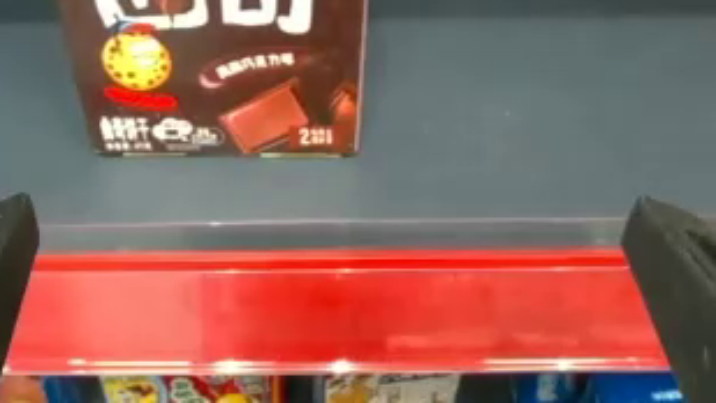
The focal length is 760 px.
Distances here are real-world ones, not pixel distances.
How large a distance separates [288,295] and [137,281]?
46mm

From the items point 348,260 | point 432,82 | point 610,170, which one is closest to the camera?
point 348,260

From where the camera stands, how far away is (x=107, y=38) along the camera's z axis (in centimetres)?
22.1

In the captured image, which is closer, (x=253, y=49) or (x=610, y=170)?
(x=253, y=49)

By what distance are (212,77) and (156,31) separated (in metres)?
0.02

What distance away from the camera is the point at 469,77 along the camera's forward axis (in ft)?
0.96

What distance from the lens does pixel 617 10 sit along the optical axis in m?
0.34

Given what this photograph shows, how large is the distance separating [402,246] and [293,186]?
4.0 cm

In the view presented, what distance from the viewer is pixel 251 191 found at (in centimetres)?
24.1

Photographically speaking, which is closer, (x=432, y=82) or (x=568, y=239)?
(x=568, y=239)

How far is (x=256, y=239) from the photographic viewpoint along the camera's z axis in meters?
0.23

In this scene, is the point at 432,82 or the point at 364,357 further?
the point at 432,82

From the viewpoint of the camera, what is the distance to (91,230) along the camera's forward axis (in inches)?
8.78

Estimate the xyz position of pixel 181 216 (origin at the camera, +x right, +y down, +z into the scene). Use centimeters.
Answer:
(-5.4, 0.4, 22.9)

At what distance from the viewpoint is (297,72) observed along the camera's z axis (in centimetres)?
23.4

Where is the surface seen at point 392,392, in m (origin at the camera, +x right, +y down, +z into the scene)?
(0.025, 0.142, 0.561)

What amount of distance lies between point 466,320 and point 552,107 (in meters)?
0.09

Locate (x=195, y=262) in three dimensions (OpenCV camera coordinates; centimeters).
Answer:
(-4.9, 1.8, 22.2)

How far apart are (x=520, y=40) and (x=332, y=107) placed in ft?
0.35

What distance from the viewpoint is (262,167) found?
250 mm

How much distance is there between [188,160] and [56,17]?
0.388 ft

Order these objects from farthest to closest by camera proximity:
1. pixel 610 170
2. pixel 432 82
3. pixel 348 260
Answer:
1. pixel 432 82
2. pixel 610 170
3. pixel 348 260

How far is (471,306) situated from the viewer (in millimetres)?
234
